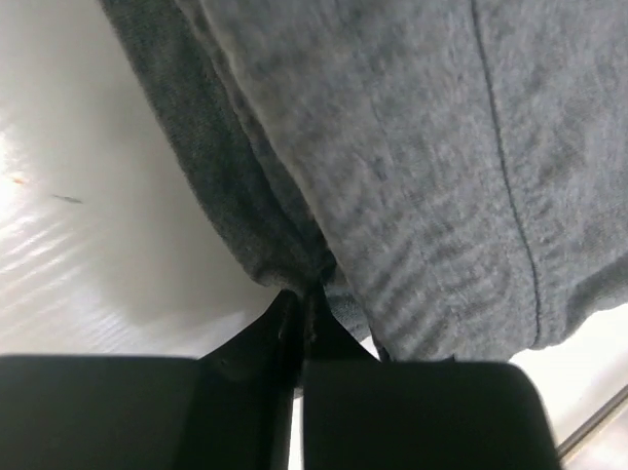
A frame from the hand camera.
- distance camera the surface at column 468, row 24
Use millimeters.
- 99mm
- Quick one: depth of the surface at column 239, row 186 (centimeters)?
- 11.5cm
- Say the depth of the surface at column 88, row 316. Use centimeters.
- 12.0cm
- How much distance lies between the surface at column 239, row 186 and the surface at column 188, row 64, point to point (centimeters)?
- 3.4cm
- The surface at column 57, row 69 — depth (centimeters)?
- 9.3cm
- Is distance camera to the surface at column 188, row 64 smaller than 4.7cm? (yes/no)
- No
